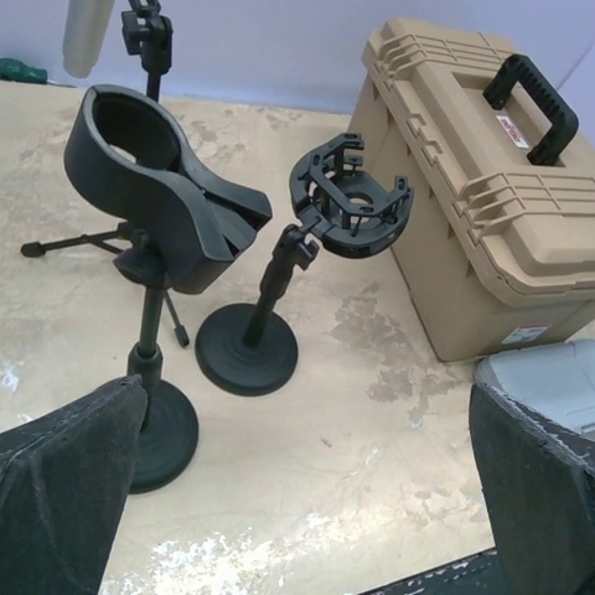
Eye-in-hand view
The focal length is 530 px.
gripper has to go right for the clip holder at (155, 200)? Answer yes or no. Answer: No
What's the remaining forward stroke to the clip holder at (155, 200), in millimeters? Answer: Depth-wise, along the approach, the clip holder at (155, 200) lies in front of the fingers by 116 millimeters.
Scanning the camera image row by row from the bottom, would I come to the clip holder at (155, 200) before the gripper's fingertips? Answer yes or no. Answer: No.
